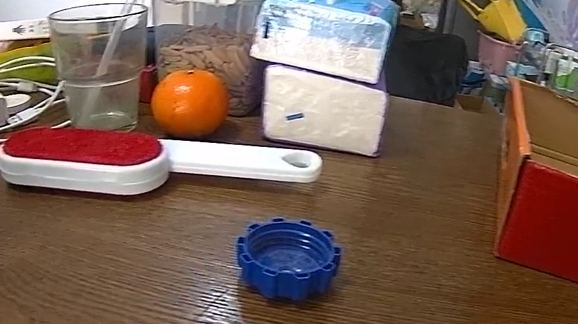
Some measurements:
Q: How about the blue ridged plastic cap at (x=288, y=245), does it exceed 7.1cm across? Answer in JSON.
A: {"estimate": false}
